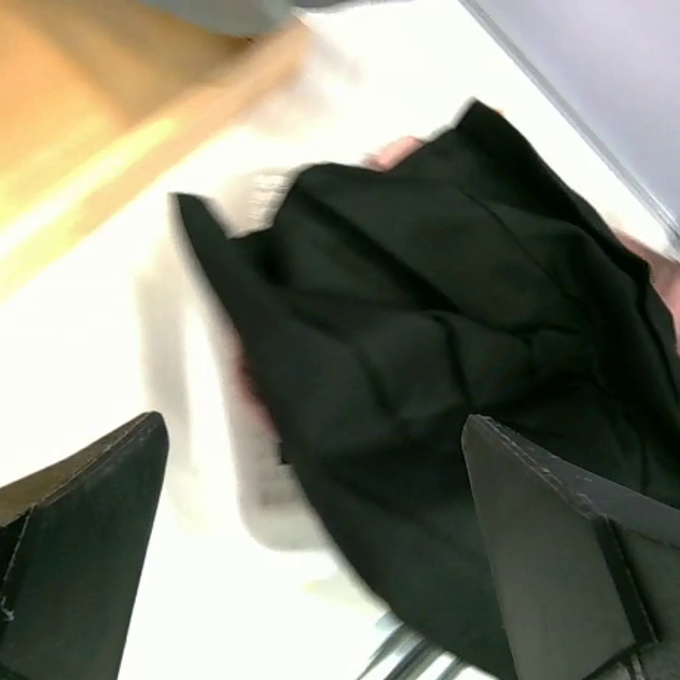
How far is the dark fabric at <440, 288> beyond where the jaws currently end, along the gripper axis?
roughly 17.2 cm

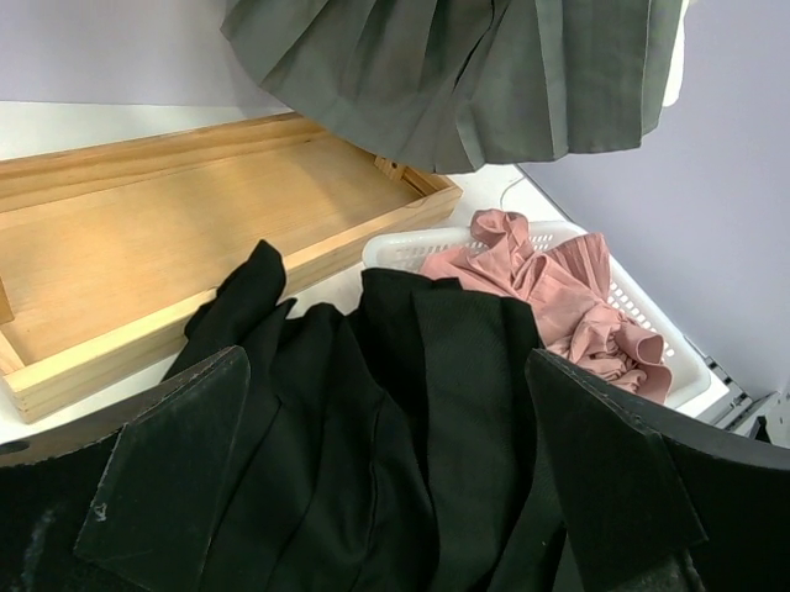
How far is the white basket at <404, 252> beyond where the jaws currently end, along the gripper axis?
roughly 28.1 cm

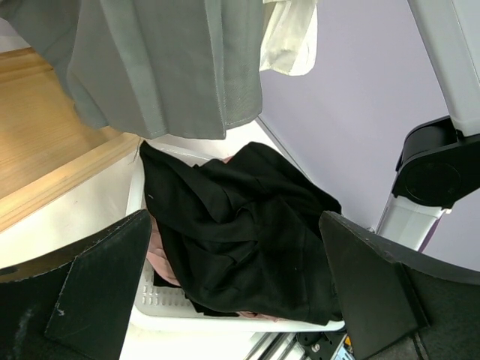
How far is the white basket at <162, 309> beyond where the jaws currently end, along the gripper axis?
roughly 4.8 cm

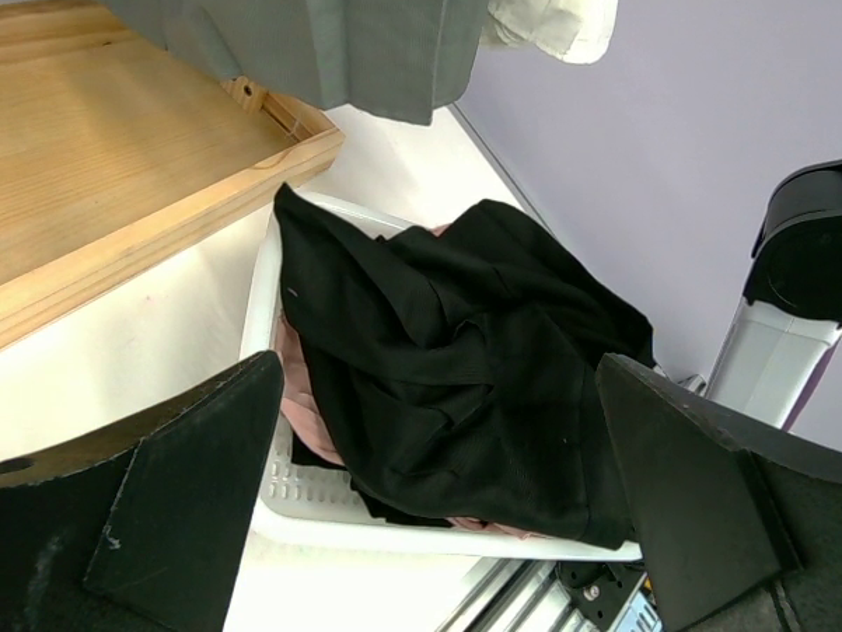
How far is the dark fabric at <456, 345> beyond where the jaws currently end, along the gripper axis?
roughly 15.1 cm

